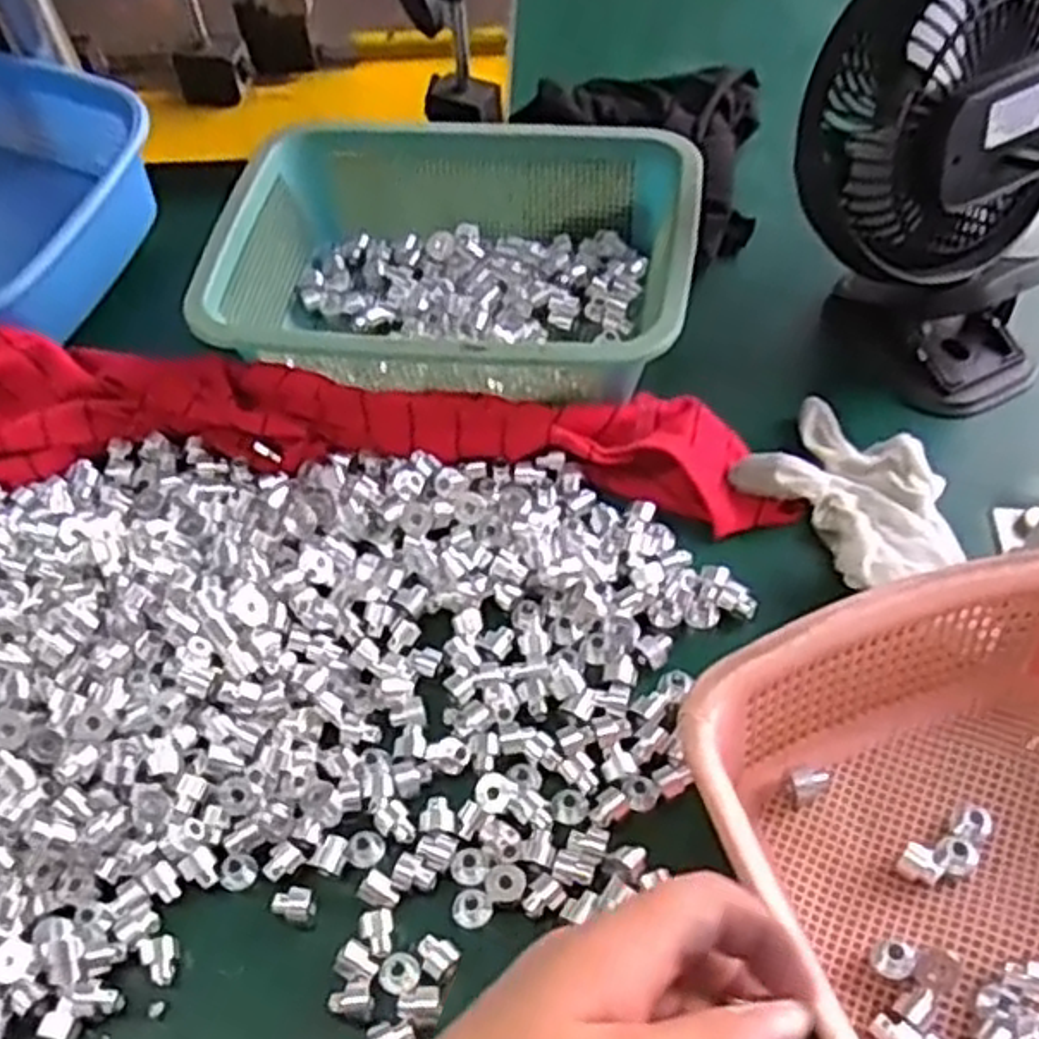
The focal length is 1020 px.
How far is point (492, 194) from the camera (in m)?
0.572
